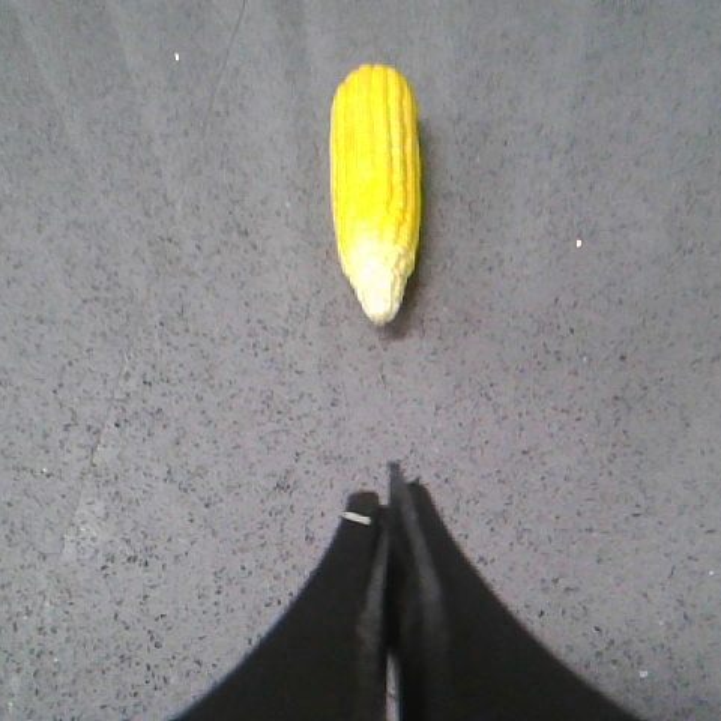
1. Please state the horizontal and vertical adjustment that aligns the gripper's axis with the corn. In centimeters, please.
The offset is 0.7 cm to the left and 3.3 cm up.
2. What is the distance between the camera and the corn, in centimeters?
Estimated at 39.0 cm.
